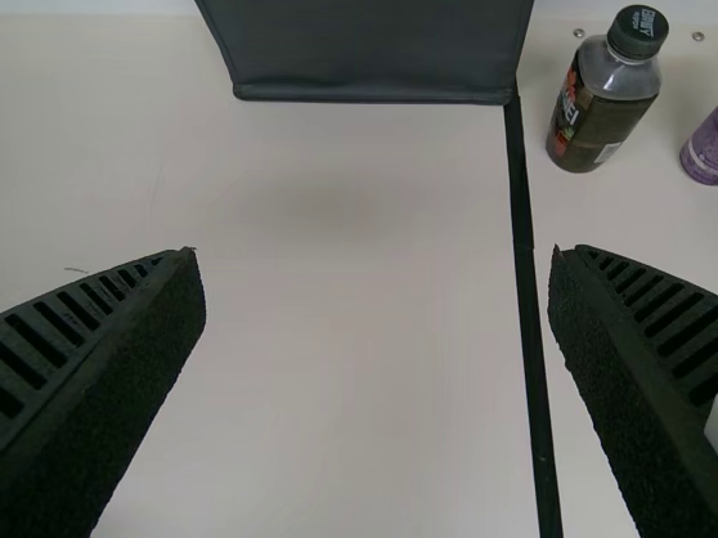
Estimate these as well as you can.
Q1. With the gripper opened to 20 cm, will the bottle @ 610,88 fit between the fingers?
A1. Yes

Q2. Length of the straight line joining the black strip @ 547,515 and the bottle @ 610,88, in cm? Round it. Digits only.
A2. 33

